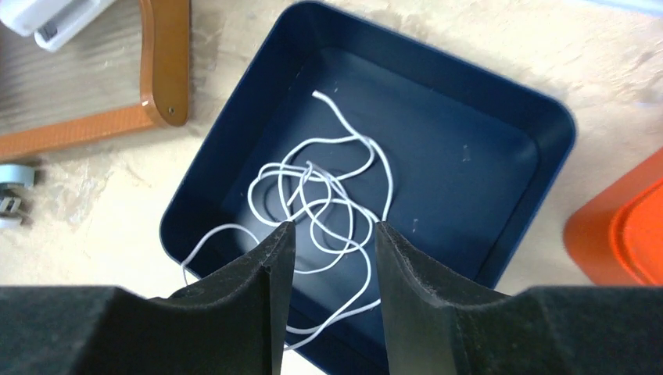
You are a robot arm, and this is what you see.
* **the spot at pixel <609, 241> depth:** 16.4 cm.
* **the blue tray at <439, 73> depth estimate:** 21.0 cm.
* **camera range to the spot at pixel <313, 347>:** 19.6 cm.
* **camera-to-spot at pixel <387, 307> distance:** 12.0 cm.
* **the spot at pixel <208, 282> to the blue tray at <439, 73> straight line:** 18.5 cm.
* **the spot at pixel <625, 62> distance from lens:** 22.0 cm.
